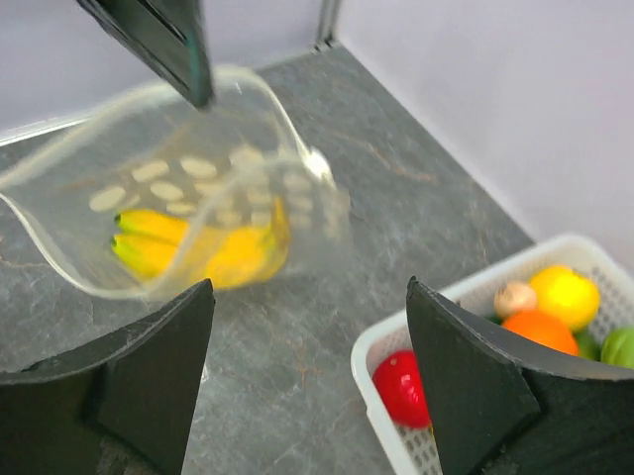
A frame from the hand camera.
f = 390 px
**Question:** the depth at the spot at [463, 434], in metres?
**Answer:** approximately 0.094 m

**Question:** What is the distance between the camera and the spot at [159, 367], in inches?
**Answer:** approximately 3.8 in

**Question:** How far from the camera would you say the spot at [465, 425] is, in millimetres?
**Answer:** approximately 92 mm

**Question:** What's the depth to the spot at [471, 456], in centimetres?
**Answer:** approximately 8.9 cm

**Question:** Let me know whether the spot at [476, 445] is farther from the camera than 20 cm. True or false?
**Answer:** false

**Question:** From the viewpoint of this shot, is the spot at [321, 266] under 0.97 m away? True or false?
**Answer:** true

